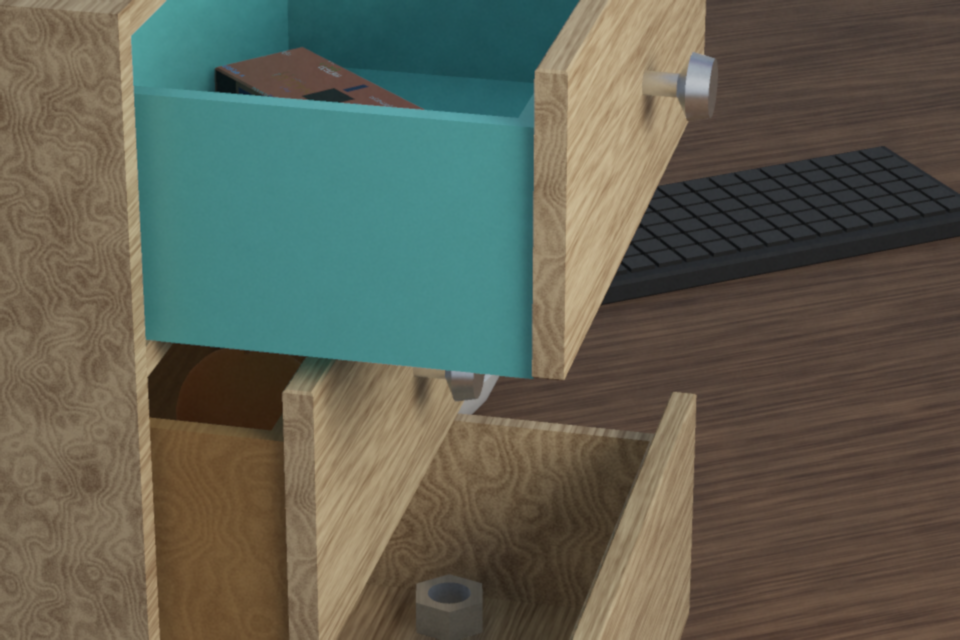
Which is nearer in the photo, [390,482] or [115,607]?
[115,607]

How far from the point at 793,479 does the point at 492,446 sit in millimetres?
248

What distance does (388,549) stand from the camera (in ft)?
5.085

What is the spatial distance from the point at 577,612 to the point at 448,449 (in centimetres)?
10.4

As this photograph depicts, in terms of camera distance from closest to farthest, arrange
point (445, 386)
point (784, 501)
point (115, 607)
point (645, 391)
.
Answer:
point (115, 607), point (445, 386), point (784, 501), point (645, 391)

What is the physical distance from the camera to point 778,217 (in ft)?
6.515

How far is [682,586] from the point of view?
1505 mm

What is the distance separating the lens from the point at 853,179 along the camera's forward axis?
2044mm

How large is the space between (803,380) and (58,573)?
2.276 feet

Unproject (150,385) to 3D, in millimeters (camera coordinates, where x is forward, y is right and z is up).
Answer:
(1455, -153, -30)

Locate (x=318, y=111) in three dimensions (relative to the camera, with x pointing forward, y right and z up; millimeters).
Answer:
(1130, -58, 75)

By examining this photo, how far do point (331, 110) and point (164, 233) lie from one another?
8.5 cm

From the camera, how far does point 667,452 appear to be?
143.1 cm

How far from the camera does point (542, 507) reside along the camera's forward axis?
152.0 centimetres

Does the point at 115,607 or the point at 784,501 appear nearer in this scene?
the point at 115,607

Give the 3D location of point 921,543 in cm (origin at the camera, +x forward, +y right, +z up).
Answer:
(163.2, 23.0, -11.6)

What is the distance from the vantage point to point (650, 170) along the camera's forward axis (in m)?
1.299

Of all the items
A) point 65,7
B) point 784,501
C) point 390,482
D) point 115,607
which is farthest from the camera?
point 784,501

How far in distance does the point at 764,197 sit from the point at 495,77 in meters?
0.609

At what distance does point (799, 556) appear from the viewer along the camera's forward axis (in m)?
1.619

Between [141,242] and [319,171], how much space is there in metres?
0.078

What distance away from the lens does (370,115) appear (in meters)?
1.126

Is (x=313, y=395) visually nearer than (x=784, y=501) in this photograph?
Yes
